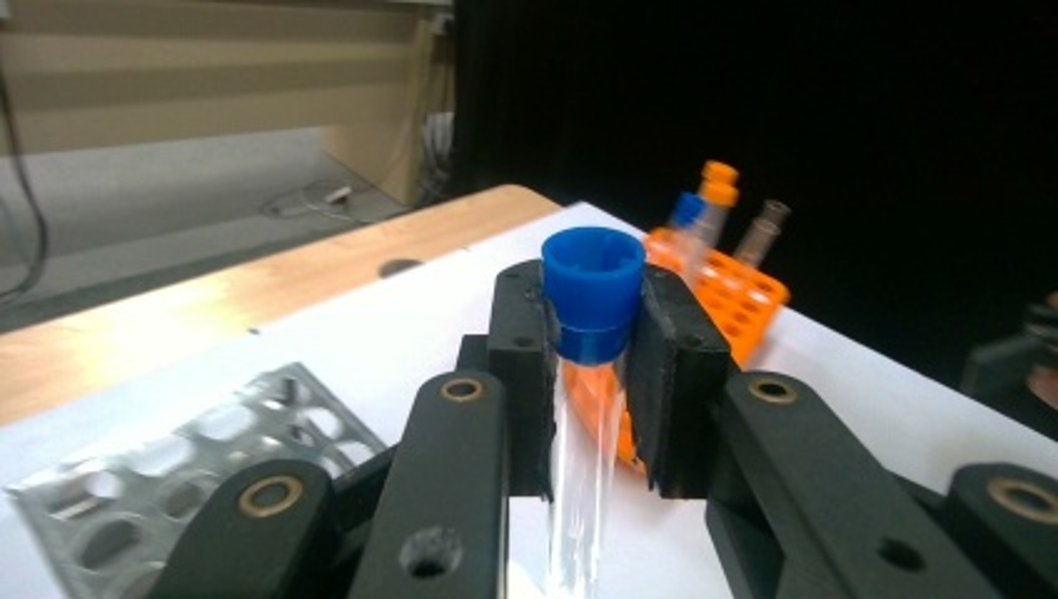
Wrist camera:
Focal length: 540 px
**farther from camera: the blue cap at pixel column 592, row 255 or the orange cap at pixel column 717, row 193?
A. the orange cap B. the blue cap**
A. the orange cap

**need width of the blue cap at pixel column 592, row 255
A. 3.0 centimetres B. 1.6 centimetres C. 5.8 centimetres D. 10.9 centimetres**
B. 1.6 centimetres

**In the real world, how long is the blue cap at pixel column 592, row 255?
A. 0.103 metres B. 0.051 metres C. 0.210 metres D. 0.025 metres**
D. 0.025 metres

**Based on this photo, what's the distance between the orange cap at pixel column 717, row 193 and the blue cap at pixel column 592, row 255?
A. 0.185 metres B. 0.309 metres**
B. 0.309 metres

